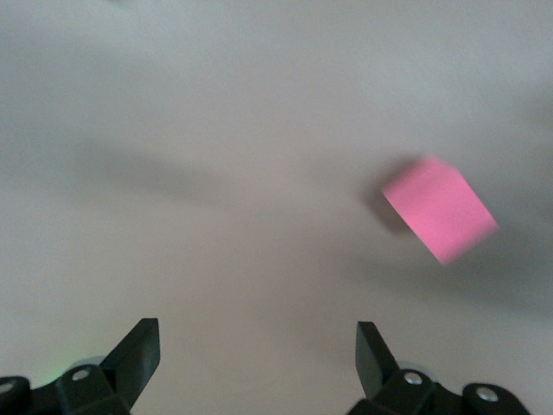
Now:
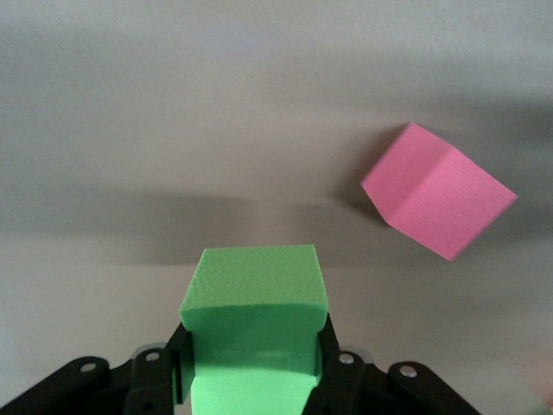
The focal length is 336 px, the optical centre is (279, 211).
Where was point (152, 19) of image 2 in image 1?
[281, 46]
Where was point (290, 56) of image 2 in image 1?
[364, 93]
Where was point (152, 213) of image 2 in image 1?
[229, 180]
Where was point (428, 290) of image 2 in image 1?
[420, 302]
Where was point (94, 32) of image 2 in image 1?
[240, 44]
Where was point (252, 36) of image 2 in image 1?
[343, 74]
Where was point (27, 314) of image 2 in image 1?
[99, 238]
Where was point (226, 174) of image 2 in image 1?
[294, 164]
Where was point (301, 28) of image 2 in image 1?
[377, 77]
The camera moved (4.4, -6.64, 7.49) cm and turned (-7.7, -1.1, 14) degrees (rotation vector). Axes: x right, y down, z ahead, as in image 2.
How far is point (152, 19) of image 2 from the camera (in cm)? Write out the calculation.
Same point in image 1: (281, 46)
Lens distortion: small
Without the rotation = (281, 46) rotated by (7.7, 1.1, -14) degrees = (239, -10)
Parallax in x = 239 - 152 = 87 px
Pixels from centre = 239 - 279 = -40 px
Depth = (focal length * move right - pixels from centre * move ahead) / parallax = (336 * 4.4 - (-40) * 7.49) / 87 = (1478.4 - (-299.6)) / 87 = 1778 / 87 = 20.4 cm
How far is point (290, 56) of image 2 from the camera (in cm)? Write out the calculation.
Same point in image 1: (364, 93)
Lens distortion: small
Without the rotation = (364, 93) rotated by (7.7, 1.1, -14) degrees = (337, 20)
Parallax in x = 337 - 290 = 47 px
Pixels from centre = 337 - 279 = 58 px
Depth = (focal length * move right - pixels from centre * move ahead) / parallax = (336 * 4.4 - 58 * 7.49) / 47 = (1478.4 - 434.42) / 47 = 1043.98 / 47 = 22.2 cm
